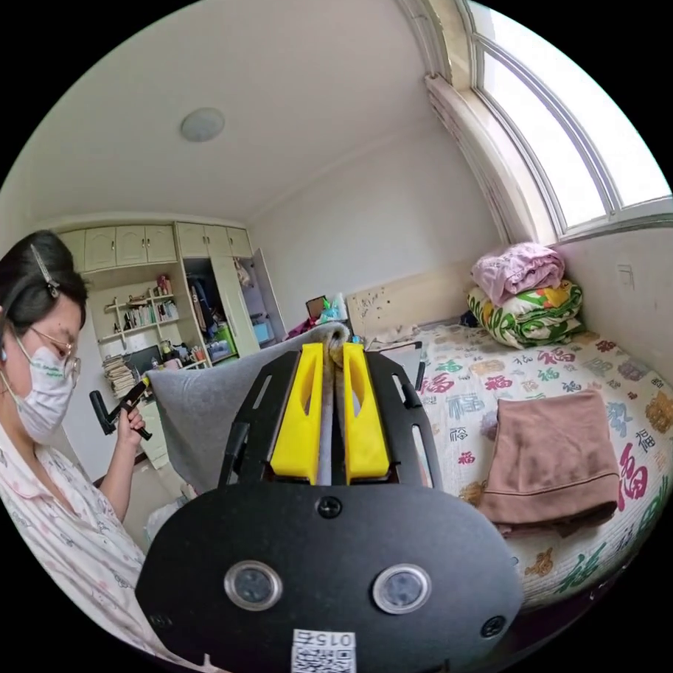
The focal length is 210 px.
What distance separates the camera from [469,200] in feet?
5.837

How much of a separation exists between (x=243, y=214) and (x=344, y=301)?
7.462 ft

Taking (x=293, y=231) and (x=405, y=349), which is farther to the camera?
(x=293, y=231)

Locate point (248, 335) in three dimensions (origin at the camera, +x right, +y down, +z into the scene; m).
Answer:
(-1.339, -0.022, 3.008)

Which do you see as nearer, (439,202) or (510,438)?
(510,438)

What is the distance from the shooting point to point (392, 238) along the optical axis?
90.88 inches

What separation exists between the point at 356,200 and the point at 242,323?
7.725 feet

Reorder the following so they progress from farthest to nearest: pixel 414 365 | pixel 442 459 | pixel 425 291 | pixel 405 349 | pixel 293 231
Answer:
pixel 293 231, pixel 425 291, pixel 405 349, pixel 414 365, pixel 442 459

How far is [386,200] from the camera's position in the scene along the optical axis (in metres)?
2.225

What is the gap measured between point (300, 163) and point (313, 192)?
0.487 m

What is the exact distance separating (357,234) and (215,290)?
84.72 inches

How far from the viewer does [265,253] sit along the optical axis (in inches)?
126.02

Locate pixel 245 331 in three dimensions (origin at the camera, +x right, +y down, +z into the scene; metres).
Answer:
(-1.381, -0.089, 2.965)

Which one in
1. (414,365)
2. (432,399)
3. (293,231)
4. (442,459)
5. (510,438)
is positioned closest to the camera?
(510,438)

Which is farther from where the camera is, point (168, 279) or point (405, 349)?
point (168, 279)

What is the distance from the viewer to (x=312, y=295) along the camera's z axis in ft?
9.753

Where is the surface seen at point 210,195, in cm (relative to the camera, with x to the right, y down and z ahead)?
(-168.8, -193.4, 214.8)

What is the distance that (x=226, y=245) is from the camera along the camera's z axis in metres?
2.855

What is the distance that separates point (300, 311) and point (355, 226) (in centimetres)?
145.5

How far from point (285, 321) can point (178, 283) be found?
1.745 metres

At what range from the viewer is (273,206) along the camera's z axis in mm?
2943

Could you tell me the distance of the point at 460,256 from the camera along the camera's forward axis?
1.996m

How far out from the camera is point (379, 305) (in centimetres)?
252.4
